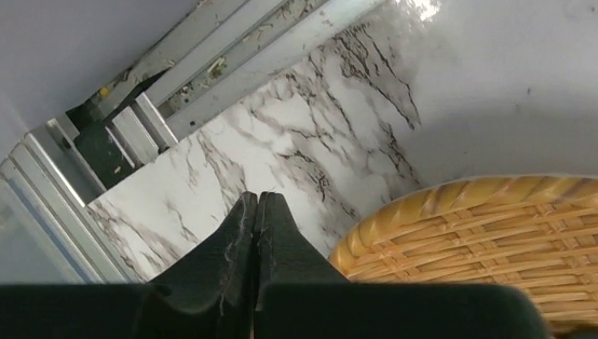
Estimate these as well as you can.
Which is nearer in depth, the surface at <189, 328> or the surface at <419, 77>?
Answer:
the surface at <189, 328>
Check if the surface at <549, 216> is closer to camera than the surface at <235, 293>. Answer yes or no.
Answer:
no
From where the camera stands, is the surface at <483, 267> or the surface at <595, 93> closer?
Answer:
the surface at <595, 93>
camera to the surface at <426, 156> distance pls
Answer:
163 mm
Distance between the surface at <426, 156> and the surface at <595, 93> please
Answer:
53 mm
